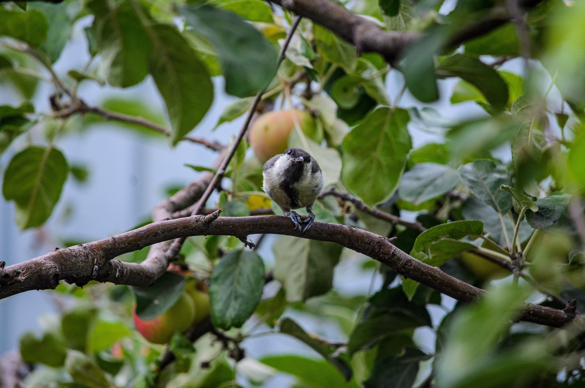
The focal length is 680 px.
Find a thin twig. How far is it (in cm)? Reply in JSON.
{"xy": [232, 148], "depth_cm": 57.9}
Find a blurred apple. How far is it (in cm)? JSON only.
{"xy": [279, 132], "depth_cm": 71.3}
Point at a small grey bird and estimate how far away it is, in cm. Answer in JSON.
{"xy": [294, 184], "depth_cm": 62.5}
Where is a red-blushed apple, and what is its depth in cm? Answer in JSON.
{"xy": [166, 321], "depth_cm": 69.2}
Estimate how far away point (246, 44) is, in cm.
41.2
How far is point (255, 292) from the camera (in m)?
0.63
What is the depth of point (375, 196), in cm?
63.8
